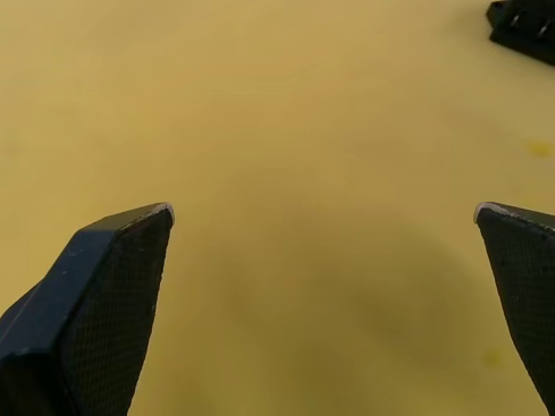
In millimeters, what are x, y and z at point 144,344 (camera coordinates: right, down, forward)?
(-25, 25, 85)

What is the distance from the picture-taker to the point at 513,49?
233 mm

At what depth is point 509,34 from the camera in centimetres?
23.0

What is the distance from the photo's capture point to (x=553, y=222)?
79 mm

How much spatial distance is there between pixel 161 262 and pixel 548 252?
0.073 m

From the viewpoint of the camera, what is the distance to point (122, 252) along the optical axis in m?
0.074

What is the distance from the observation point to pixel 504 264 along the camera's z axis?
91mm

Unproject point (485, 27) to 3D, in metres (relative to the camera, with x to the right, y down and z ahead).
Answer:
(0.118, -0.102, 0.247)

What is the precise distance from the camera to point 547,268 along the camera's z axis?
0.246 feet

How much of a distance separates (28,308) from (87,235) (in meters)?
0.016

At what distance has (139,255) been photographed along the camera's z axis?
8.2 centimetres

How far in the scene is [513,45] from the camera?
0.761 feet

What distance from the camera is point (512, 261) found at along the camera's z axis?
0.088 meters

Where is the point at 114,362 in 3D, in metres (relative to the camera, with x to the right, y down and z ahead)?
(-0.025, 0.023, 0.070)
